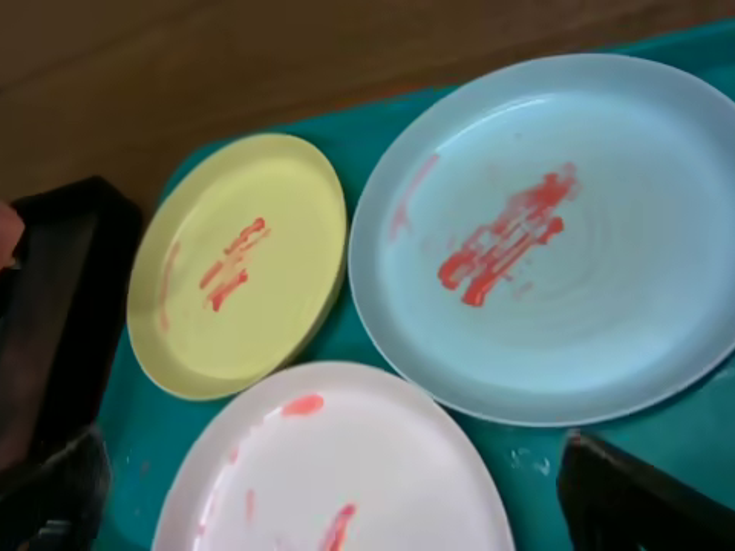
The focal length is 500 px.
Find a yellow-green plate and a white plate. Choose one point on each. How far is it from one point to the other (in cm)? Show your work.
Yellow-green plate: at (238, 262), depth ≈ 35.1 cm
White plate: at (333, 459), depth ≈ 25.4 cm
Gap across the image ≈ 12.3 cm
Depth gap = 35.1 - 25.4 = 9.7 cm
Total distance = sqrt(gap across the image^2 + depth gap^2) = sqrt(12.3^2 + 9.7^2) = 15.7 cm
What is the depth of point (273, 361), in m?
0.296
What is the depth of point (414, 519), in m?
0.223
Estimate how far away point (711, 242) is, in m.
0.204
